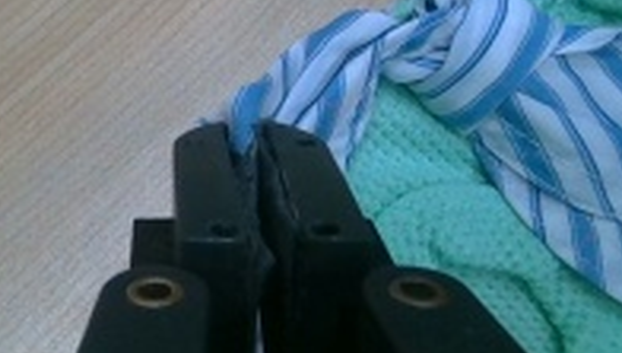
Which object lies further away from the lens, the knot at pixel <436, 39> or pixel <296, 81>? knot at pixel <436, 39>
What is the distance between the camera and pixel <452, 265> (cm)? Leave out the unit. 12.8
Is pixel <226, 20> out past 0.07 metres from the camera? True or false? True.
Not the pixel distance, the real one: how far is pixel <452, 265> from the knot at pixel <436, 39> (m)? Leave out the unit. 0.042
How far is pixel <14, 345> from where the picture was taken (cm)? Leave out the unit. 12.7
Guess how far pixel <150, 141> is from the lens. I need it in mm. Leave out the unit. 145
